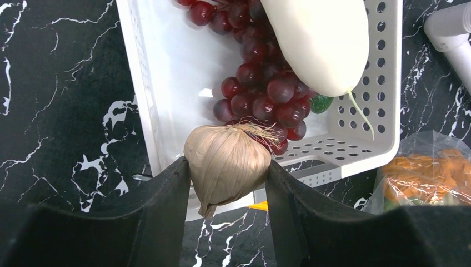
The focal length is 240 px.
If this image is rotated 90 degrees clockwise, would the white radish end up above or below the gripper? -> below
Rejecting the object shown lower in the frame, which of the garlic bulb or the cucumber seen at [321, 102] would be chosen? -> the cucumber
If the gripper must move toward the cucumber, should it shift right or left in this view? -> right
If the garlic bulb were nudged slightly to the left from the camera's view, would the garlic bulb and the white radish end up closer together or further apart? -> further apart
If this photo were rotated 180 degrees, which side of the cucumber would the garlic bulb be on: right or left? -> right
